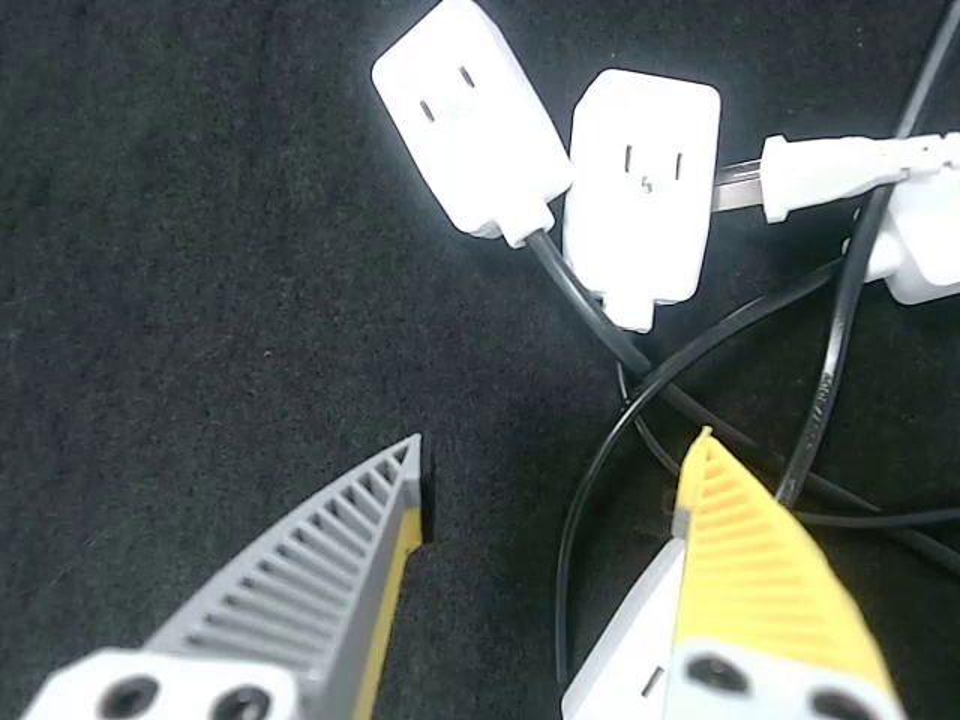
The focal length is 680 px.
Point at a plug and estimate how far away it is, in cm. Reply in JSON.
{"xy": [474, 126], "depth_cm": 15.3}
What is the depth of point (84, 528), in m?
0.16
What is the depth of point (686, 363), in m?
0.15
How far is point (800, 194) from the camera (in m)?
0.15
